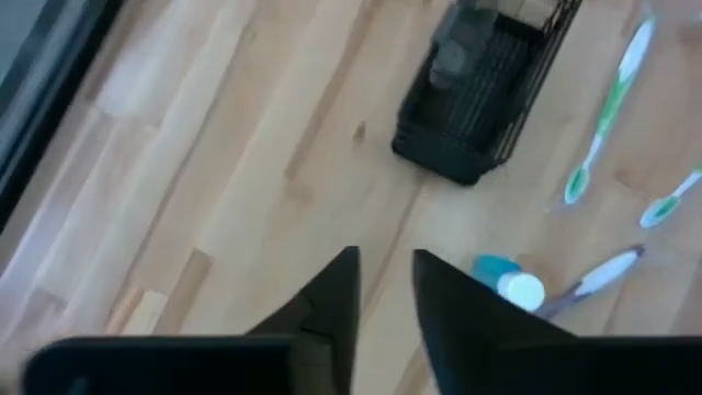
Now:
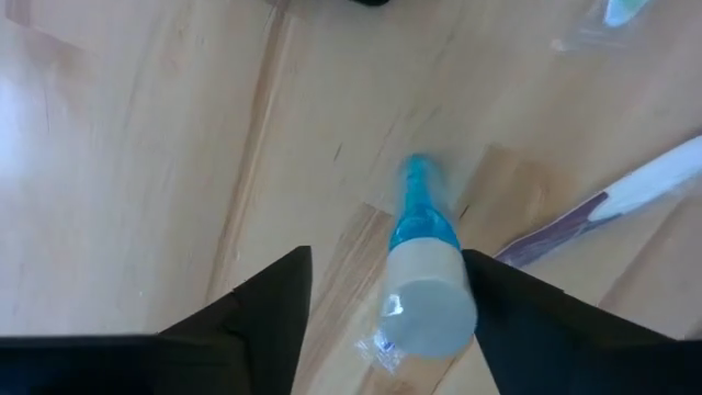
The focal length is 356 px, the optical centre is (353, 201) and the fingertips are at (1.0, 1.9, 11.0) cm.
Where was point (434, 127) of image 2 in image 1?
[492, 241]
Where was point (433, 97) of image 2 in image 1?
[491, 227]
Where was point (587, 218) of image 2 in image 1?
[574, 295]
